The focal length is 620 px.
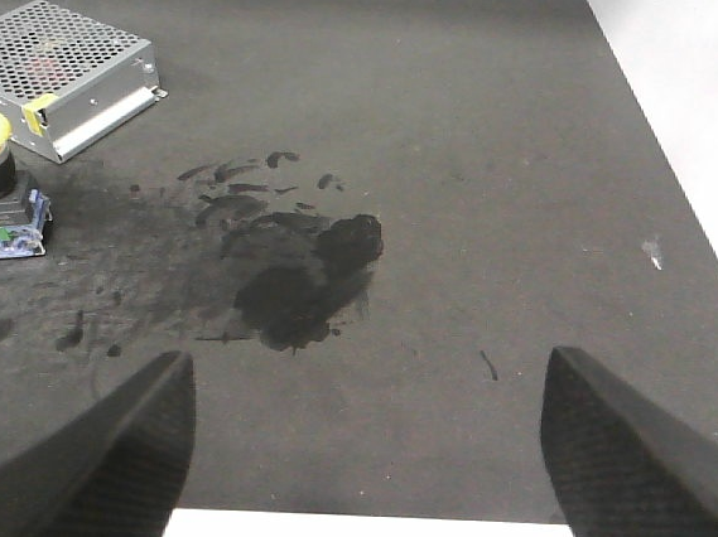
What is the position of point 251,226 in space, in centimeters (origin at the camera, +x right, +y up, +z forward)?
(-6.3, 2.5, 37.0)

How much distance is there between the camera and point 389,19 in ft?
1.80

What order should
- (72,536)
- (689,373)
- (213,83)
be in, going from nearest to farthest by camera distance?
(72,536) → (689,373) → (213,83)

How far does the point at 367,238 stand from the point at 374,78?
17.5 cm

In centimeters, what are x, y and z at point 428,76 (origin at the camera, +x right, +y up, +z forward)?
(5.5, 15.3, 49.0)

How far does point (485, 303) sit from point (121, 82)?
27.9 cm

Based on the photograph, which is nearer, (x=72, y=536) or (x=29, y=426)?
(x=72, y=536)

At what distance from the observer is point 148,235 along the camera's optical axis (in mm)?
361

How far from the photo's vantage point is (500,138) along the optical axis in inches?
17.32

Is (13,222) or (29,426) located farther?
(13,222)

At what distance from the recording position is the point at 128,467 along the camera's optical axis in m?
0.09

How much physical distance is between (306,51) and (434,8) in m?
0.14

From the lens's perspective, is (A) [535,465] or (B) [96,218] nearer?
(A) [535,465]

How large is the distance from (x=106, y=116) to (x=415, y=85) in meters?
0.23

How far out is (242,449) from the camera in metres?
0.28

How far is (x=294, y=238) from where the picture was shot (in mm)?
365

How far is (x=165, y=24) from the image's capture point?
1.707 feet

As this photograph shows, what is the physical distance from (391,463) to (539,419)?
7.4 centimetres

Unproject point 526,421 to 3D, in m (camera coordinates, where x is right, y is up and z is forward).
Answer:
(0.078, -0.071, 0.294)

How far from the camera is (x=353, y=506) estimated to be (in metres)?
0.27

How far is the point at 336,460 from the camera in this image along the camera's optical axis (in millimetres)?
278

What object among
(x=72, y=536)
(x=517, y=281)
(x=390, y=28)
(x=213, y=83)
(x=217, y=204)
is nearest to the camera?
(x=72, y=536)

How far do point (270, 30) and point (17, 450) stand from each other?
381 millimetres
